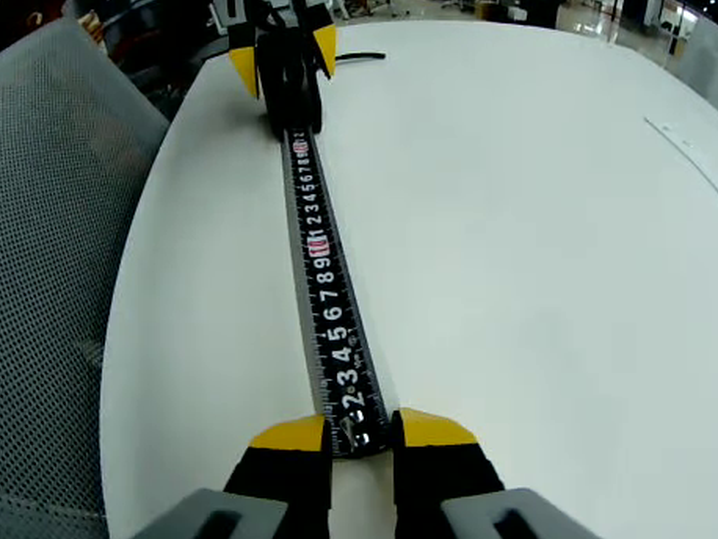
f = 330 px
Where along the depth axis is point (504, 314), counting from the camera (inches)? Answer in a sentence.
Relative to the camera, point (504, 314) sits at a depth of 6.1 inches.
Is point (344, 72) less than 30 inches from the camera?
yes
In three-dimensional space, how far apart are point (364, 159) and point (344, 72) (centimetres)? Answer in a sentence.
Between point (364, 159) and point (344, 72), the distance is 19.3 centimetres.
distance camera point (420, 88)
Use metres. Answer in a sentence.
Point (420, 88) has a depth from the camera of 0.306 metres.
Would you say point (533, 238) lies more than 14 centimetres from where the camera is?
yes
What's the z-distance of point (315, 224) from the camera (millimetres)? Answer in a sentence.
The z-distance from the camera to point (315, 224) is 183 millimetres.
